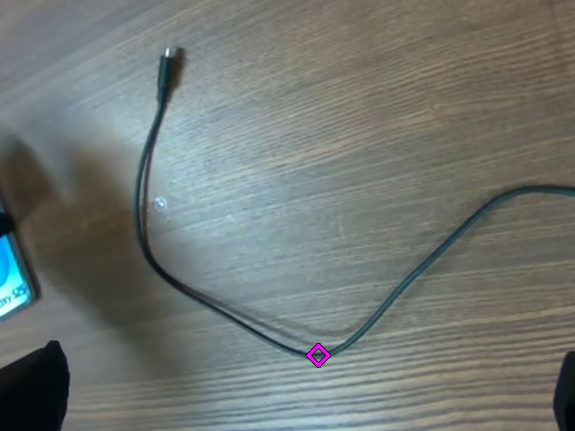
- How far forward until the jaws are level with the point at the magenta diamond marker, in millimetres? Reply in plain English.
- Still 195 millimeters.
